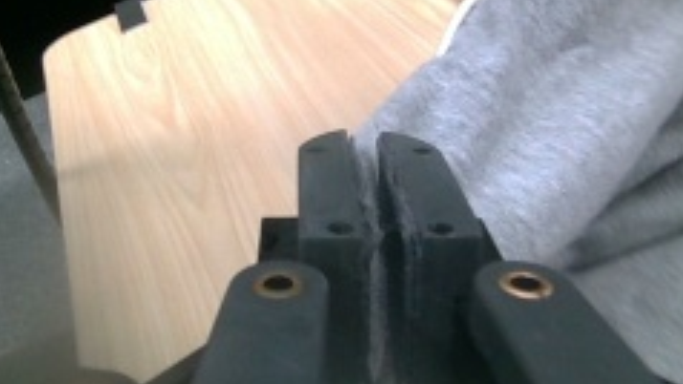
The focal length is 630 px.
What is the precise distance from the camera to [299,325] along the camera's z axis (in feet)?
0.216

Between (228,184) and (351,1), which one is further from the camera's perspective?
(351,1)

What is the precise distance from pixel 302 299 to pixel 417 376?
1.03 inches

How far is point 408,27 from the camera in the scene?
1.215 ft

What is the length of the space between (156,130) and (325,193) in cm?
28.9

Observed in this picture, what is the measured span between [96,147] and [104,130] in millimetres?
15

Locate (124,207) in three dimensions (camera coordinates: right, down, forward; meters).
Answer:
(-0.113, 0.008, 0.321)

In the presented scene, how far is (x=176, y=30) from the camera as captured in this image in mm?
433

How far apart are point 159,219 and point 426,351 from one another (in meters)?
0.246

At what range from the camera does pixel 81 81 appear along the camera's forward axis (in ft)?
1.358

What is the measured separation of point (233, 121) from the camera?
0.349 meters

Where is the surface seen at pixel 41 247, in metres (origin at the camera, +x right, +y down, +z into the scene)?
(-0.637, 0.118, 1.302)

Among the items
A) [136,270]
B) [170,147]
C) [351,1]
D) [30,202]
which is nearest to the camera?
[136,270]

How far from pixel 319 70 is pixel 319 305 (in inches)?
11.97

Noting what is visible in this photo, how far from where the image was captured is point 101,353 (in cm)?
26.4

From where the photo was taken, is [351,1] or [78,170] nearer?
[78,170]

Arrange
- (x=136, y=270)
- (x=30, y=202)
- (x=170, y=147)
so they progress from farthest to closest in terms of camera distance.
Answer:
(x=30, y=202)
(x=170, y=147)
(x=136, y=270)

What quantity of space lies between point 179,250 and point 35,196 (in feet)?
4.229

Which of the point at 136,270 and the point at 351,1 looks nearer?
the point at 136,270

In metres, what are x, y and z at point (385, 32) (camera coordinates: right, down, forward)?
(0.027, -0.096, 0.371)

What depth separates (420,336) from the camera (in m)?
0.086

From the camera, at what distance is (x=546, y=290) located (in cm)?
7.4

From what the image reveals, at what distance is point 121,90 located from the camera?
1.298 feet
